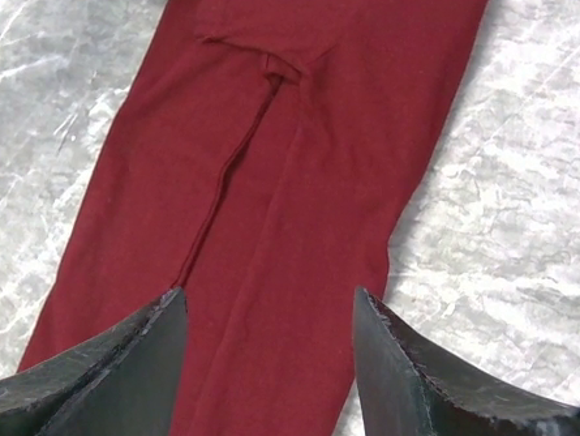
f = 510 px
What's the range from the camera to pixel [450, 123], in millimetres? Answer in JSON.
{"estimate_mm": 316}
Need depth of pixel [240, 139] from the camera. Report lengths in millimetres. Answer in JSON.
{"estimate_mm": 364}
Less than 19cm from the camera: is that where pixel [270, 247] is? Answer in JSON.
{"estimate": false}
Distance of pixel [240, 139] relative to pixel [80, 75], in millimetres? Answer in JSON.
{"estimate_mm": 175}
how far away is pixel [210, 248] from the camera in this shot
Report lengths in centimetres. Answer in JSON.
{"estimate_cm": 36.2}
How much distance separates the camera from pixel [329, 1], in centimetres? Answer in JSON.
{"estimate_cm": 35.1}
